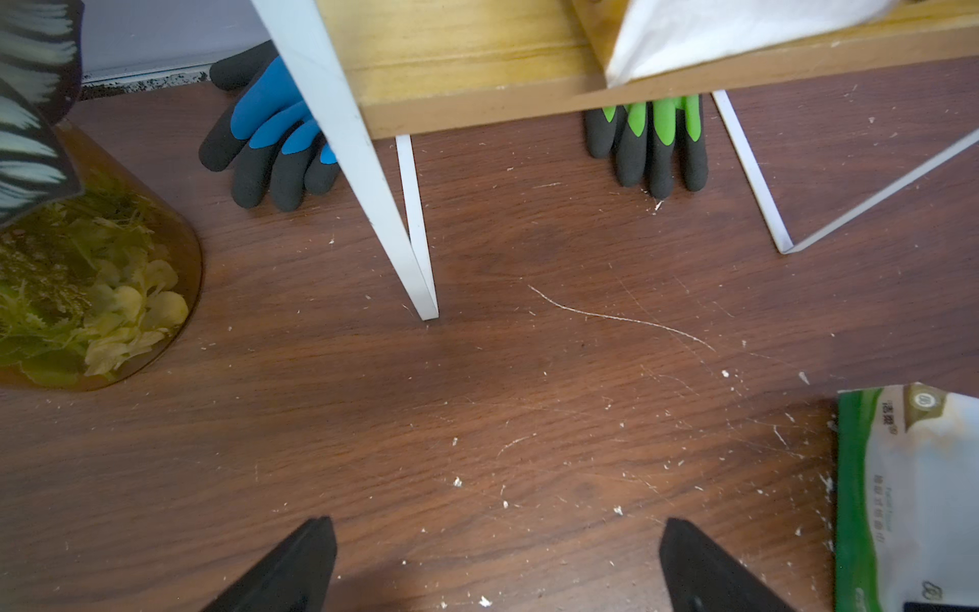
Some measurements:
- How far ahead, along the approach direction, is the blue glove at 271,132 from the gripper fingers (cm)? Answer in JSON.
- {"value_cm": 22.6}
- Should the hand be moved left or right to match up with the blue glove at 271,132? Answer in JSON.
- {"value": "left"}
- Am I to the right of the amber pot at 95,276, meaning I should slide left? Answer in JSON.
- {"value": true}
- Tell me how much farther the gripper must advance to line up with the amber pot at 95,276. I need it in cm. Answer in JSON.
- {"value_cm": 12.0}
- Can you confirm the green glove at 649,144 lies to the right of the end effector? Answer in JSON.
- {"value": true}
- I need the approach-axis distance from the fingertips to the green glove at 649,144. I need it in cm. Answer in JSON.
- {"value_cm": 24.6}
